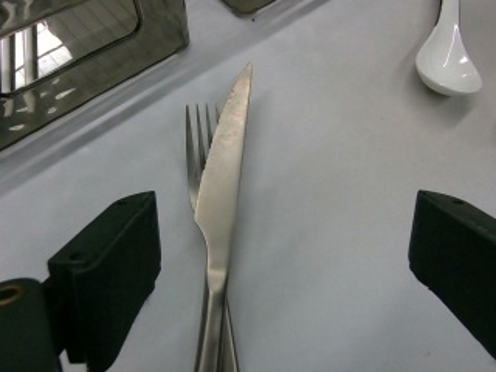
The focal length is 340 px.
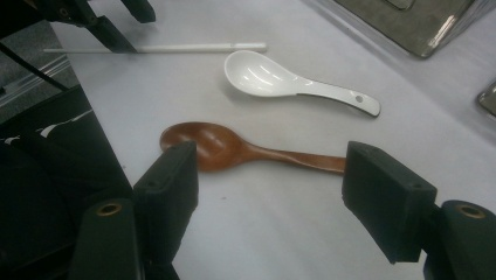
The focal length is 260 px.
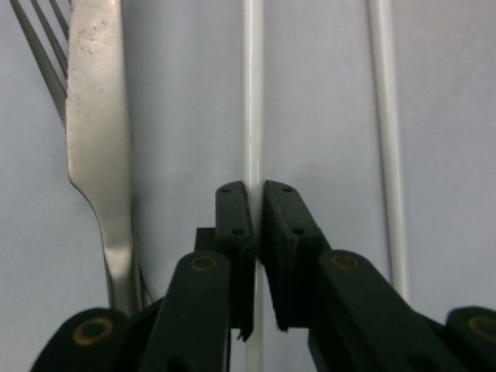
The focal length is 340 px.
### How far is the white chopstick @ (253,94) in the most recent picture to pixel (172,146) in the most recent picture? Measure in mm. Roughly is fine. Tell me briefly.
I'd say 37 mm.

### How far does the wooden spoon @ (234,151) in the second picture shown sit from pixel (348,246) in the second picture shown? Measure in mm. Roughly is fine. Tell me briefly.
About 105 mm.

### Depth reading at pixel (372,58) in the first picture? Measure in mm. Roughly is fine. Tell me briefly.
The depth is 235 mm.

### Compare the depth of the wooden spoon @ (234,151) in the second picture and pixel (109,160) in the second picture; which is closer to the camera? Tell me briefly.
The wooden spoon @ (234,151) in the second picture, I think.

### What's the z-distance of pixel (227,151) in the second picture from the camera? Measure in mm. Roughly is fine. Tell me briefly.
Looks like 193 mm.

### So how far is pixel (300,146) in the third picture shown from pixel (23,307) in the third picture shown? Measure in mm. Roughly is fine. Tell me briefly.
Roughly 123 mm in a straight line.

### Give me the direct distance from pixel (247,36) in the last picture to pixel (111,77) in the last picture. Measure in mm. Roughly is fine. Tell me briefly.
About 54 mm apart.

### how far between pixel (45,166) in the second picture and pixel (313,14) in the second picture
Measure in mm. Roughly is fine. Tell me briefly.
Close to 323 mm.

